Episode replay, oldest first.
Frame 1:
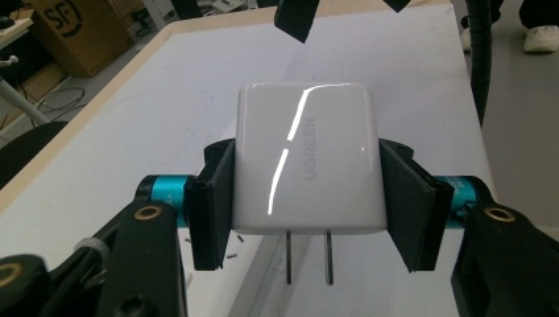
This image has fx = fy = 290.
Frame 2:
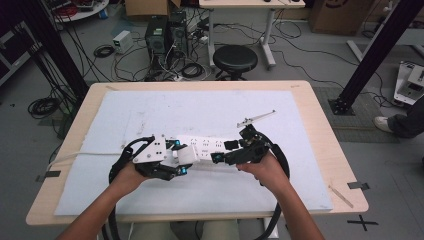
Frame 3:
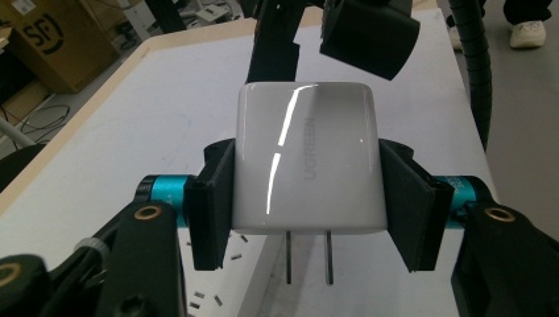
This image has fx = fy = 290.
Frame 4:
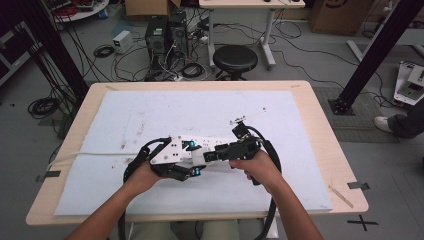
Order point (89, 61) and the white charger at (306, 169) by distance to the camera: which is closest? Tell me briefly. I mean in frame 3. The white charger at (306, 169), it seems.
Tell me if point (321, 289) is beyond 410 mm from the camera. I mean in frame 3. Nope.
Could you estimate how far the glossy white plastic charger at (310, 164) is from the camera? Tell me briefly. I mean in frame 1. Looks like 82 mm.
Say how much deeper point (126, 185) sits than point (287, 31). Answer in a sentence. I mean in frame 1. Point (126, 185) is 137 mm farther back.
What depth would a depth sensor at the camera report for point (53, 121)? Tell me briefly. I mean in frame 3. About 2006 mm from the camera.
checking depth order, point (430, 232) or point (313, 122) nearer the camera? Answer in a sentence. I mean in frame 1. Point (430, 232) sits closer.
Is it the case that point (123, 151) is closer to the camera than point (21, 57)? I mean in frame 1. Yep.
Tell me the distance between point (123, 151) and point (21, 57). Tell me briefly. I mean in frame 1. Somewhere around 2578 mm.
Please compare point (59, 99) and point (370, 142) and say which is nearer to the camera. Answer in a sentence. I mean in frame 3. The closer one is point (370, 142).
